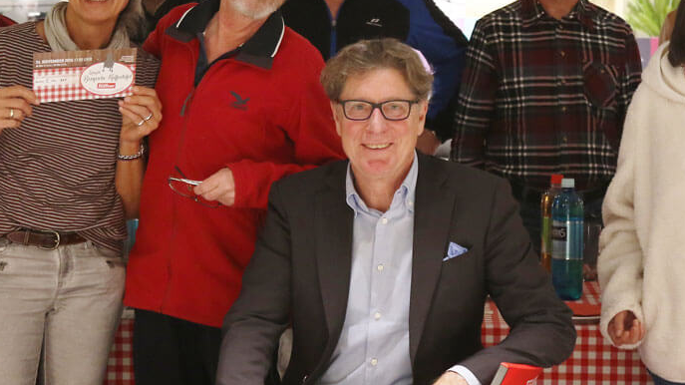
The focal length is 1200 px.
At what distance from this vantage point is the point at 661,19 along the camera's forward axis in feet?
51.1

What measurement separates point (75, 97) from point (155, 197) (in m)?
0.30

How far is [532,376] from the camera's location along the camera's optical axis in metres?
2.47

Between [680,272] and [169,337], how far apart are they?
1.20 metres

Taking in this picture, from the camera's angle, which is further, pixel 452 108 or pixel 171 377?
pixel 452 108

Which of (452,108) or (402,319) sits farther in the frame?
(452,108)

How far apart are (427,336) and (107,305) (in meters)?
0.79

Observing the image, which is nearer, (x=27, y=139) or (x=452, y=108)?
(x=27, y=139)

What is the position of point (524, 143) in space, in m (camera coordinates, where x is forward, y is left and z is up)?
(3.78, -0.58, 0.16)

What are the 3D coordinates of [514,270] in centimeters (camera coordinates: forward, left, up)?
(266, -38, -17)

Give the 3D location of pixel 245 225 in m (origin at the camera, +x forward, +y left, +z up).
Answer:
(2.86, 0.23, -0.08)

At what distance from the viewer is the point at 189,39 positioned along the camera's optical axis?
2.87m

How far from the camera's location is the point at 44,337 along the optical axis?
9.50 ft

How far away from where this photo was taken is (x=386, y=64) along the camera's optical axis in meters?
2.65

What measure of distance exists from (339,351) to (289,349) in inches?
15.1

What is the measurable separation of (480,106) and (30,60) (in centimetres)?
156

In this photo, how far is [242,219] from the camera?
2853 mm

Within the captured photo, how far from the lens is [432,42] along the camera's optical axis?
4.04 meters

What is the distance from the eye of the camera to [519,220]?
2.70 meters

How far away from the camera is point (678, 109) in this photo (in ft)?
9.06

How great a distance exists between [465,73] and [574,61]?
13.9 inches
